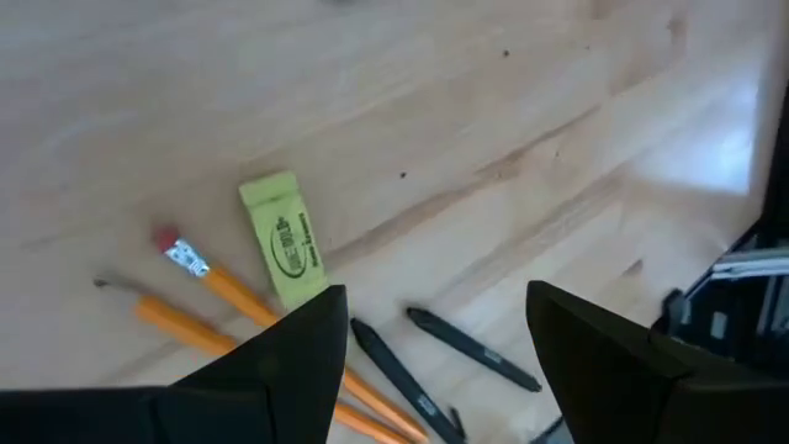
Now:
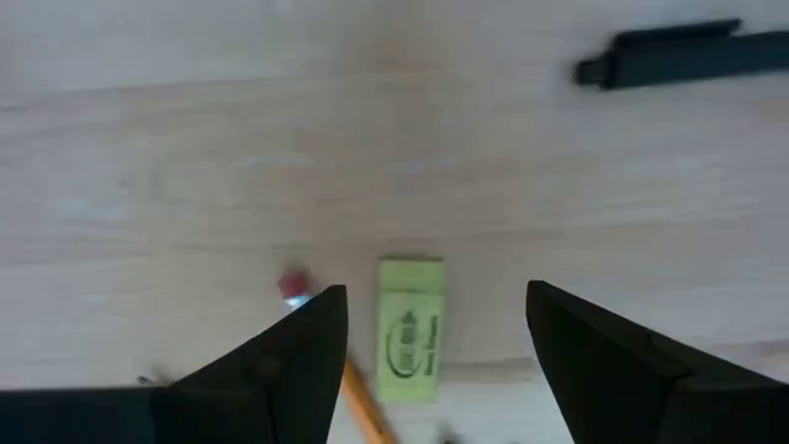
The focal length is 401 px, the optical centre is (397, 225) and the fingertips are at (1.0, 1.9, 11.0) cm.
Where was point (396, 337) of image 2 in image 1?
[278, 243]
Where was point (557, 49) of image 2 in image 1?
out of view
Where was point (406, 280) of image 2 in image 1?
[266, 193]
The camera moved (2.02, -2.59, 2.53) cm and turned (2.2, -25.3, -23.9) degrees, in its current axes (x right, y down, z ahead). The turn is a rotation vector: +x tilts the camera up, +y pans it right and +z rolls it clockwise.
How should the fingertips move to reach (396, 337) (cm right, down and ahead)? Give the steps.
Same point in image 1: (278, 243)
Lens distortion: small
Without the rotation = (278, 243) rotated by (-2.2, 25.3, 23.9) degrees = (453, 245)
Disparity in y = 245 − 337 = -92 px
Pixels from centre = 245 − 225 = 20 px
Depth = (focal length × move down − pixels from centre × move ahead) ÷ disparity = (401 × (-2.59) − 20 × 2.53) ÷ (-92) = (-1038.59 − 50.6) ÷ (-92) = -1089.19 ÷ (-92) = 11.8 cm
Right of the camera = (x − centre x) × depth ÷ focal length = (396 − 397) × 11.8 ÷ 401 = 0.0 cm
Down from the camera = (y − centre y) × depth ÷ focal length = (337 − 225) × 11.8 ÷ 401 = 3.3 cm
Offset = (right, down, depth) − fingertips = (0.0, 3.3, 11.8) − (1.0, 1.9, 11.0) = (-1.0, 1.4, 0.8) cm
If I closed now, would that point be between the fingertips? maybe
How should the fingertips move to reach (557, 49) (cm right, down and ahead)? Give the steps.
Same point in image 1: out of view, so can't triangulate
Estimated depth ≈ 9.6 cm
Right of the camera = (x − centre x) × depth ÷ focal length = (557 − 397) × 9.6 ÷ 401 = 3.8 cm
Down from the camera = (y − centre y) × depth ÷ focal length = (49 − 225) × 9.6 ÷ 401 = -4.2 cm
Offset = (right, down, depth) − fingertips = (3.8, -4.2, 9.6) − (1.0, 1.9, 11.0) = (2.8, -6.1, -1.4) cm
If I closed now, would that point be between the fingertips? no
